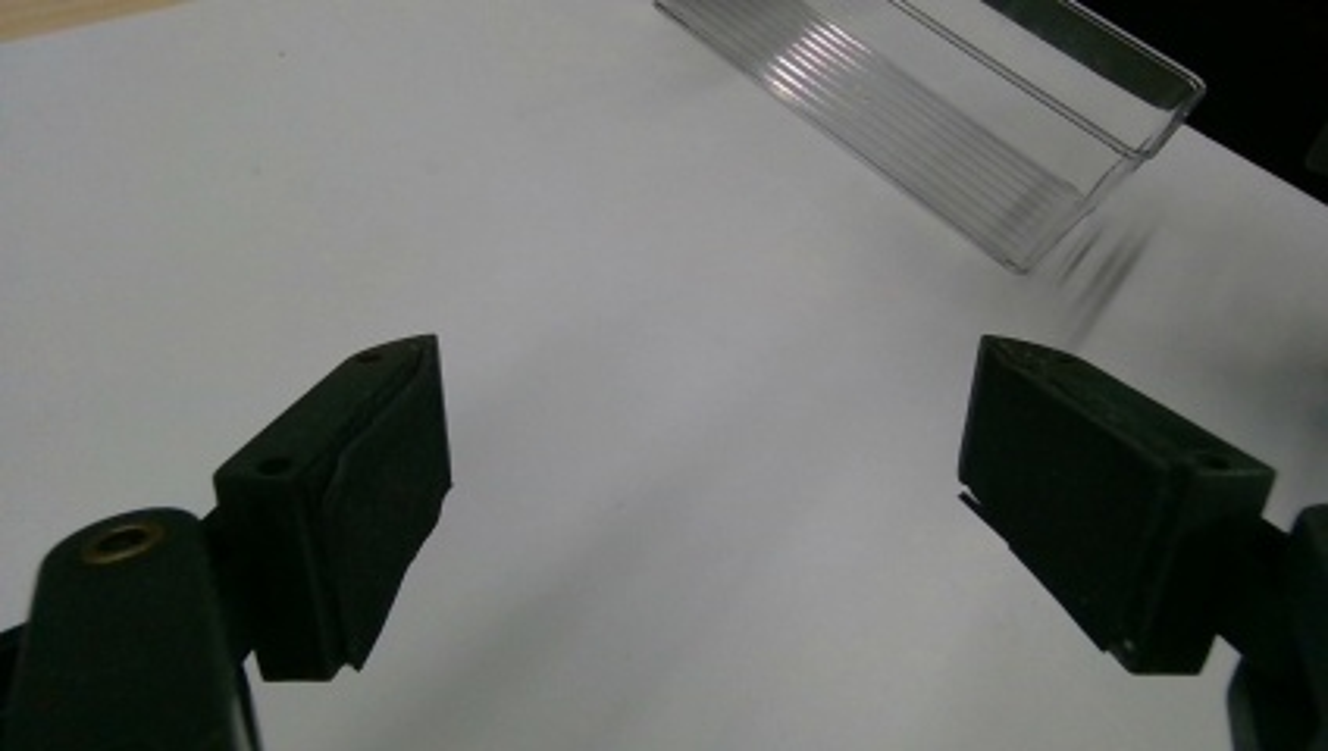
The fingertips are 10.8 cm off the table.
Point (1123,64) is 6.6 cm above the table.
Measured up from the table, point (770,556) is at 0.0 cm.
